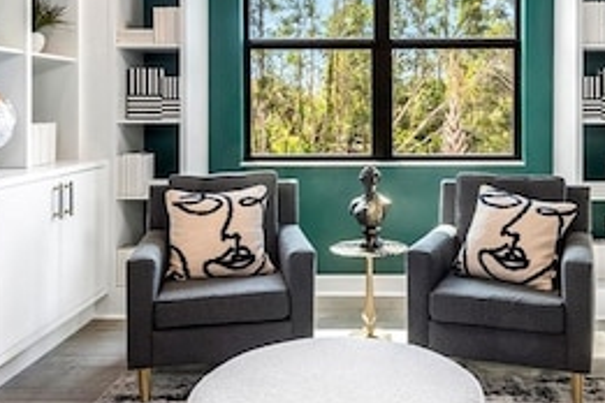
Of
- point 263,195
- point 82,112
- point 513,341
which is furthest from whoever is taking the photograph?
point 82,112

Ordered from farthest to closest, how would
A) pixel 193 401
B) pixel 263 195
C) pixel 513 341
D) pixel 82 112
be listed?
1. pixel 82 112
2. pixel 263 195
3. pixel 513 341
4. pixel 193 401

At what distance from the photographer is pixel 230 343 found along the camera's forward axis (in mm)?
3292

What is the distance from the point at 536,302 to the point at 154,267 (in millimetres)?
1602

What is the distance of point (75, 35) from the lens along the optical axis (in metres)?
4.39

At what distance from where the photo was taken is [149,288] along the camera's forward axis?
3.25m

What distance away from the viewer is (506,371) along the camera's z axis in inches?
139

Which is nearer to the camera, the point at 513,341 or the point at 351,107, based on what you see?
the point at 513,341

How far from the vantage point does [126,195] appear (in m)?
4.59

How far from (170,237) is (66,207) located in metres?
0.74

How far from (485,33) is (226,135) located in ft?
6.15

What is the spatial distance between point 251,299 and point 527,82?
2.59 metres

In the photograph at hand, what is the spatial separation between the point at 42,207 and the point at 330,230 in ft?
6.39

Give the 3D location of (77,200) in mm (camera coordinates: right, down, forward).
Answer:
(-1181, -24, 4165)

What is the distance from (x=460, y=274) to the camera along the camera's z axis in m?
3.49

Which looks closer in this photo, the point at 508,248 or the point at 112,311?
the point at 508,248

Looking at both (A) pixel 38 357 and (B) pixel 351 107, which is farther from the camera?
(B) pixel 351 107

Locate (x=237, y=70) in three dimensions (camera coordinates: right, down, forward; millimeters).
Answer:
(-423, -886, 5024)

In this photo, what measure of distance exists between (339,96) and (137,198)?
4.83 feet

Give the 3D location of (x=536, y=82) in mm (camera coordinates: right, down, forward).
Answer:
(1553, -794, 4806)

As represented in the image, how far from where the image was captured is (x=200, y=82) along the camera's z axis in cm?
466

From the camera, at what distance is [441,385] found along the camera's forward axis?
7.34 feet

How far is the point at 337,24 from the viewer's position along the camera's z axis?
502 cm
